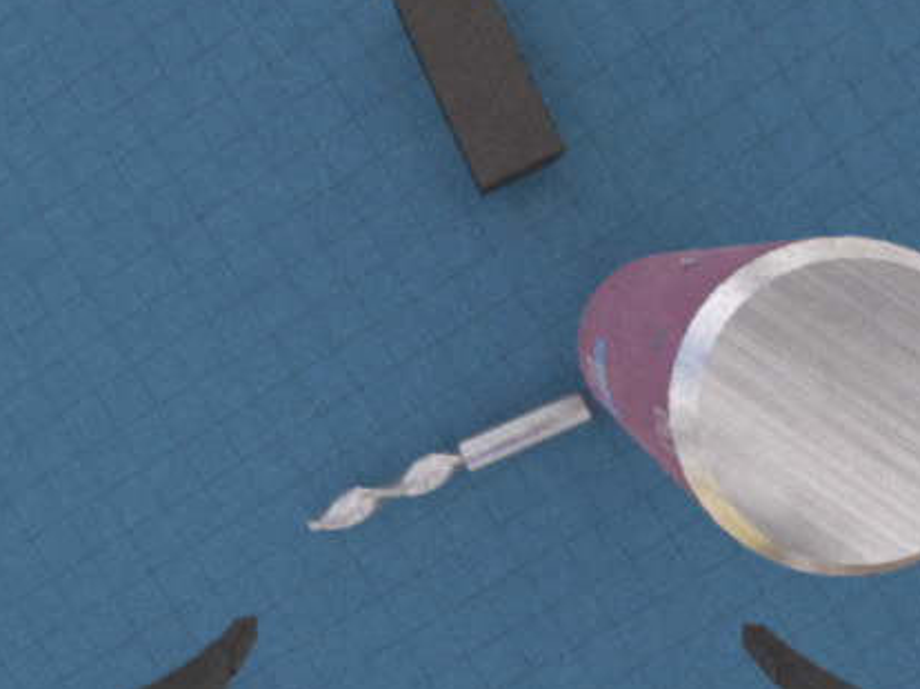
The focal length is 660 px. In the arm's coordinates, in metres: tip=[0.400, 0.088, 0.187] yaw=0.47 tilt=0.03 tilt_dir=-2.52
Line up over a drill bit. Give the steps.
Drill bit: at (467, 454)
Going straight down, the gripper lands at: (486, 474)
Gap right in the image ≈ -0.007 m
Gap up in the image ≈ 0.010 m
Image right, in the arm's axes = (cos(yaw), sin(yaw)) = (cos(0.47), sin(0.47)) = (0.892, 0.453)
Image up, in the arm's axes = (-sin(yaw), cos(yaw)) = (-0.453, 0.892)
Move = gap right × image right + gap up × image up = -0.007 × (0.892, 0.453) + 0.010 × (-0.453, 0.892) = (-0.011, 0.006) m
Target = tip + move = (0.400, 0.088) + (-0.011, 0.006) = (0.389, 0.094) m
Distance to move = √((-0.011)² + 0.006²) = 0.013 m
Lined up before moving (within 0.02 m)? 0.013 < 0.02, so yes
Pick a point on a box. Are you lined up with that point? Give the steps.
Box: at (476, 72)
Going straight down, the gripper lands at: (486, 474)
Gap right in the image ≈ -0.005 m
Gap up in the image ≈ 0.144 m
Image right, in the arm's axes = (cos(yaw), sin(yaw)) = (cos(0.47), sin(0.47)) = (0.892, 0.453)
Image up, in the arm's axes = (-sin(yaw), cos(yaw)) = (-0.453, 0.892)
Move = gap right × image right + gap up × image up = -0.005 × (0.892, 0.453) + 0.144 × (-0.453, 0.892) = (-0.070, 0.126) m
Target = tip + move = (0.400, 0.088) + (-0.070, 0.126) = (0.330, 0.214) m
Distance to move = √((-0.070)² + 0.126²) = 0.144 m
Lined up (within 0.02 m)? 0.144 ≥ 0.02, so no
